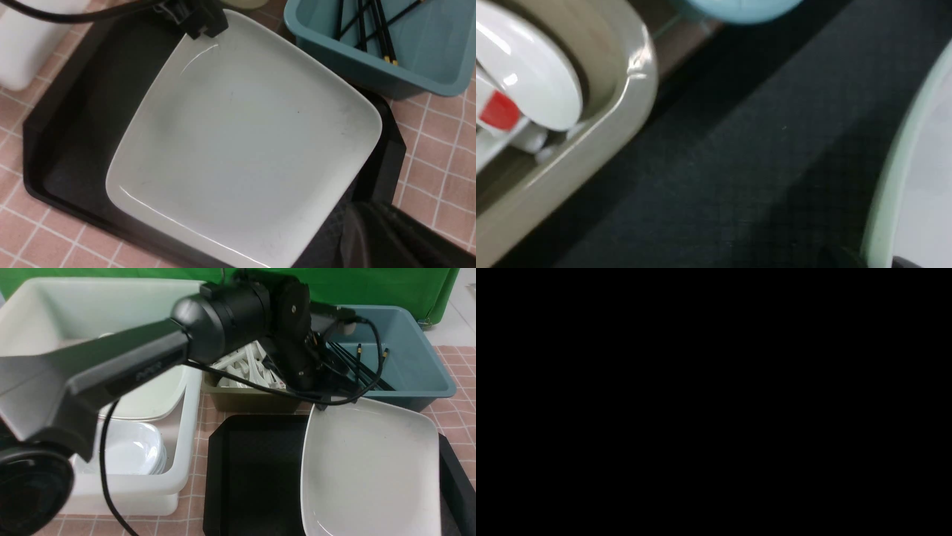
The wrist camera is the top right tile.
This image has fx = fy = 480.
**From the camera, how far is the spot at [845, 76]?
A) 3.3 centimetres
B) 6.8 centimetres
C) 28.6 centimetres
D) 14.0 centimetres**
C

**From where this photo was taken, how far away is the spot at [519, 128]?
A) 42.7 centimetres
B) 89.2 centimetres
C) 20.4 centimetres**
C

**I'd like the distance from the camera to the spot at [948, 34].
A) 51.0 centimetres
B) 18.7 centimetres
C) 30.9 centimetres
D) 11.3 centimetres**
C

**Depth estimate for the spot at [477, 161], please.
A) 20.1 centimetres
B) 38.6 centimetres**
A

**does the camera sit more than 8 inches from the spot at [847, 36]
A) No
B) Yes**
B

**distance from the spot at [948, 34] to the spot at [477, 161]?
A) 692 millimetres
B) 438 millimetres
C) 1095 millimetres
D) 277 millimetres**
D

